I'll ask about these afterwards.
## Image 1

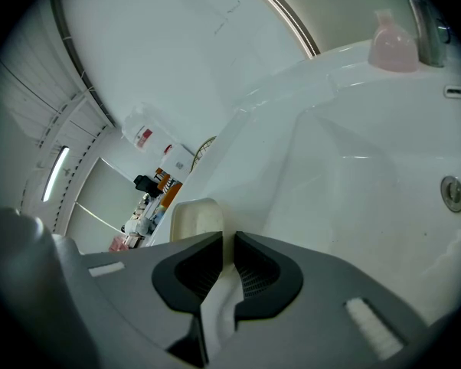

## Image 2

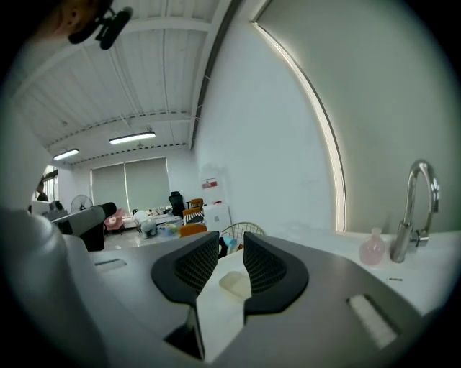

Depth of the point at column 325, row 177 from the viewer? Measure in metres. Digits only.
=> 0.330
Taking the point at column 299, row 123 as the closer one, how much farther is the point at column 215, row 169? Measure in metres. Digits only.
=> 0.942
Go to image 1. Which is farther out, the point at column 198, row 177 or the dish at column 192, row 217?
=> point at column 198, row 177
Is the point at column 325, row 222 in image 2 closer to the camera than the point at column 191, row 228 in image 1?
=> nope
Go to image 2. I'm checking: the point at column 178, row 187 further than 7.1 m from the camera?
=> nope
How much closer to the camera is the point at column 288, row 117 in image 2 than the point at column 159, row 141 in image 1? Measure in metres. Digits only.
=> 0.490
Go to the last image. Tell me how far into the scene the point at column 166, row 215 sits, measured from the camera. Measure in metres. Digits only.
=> 3.859
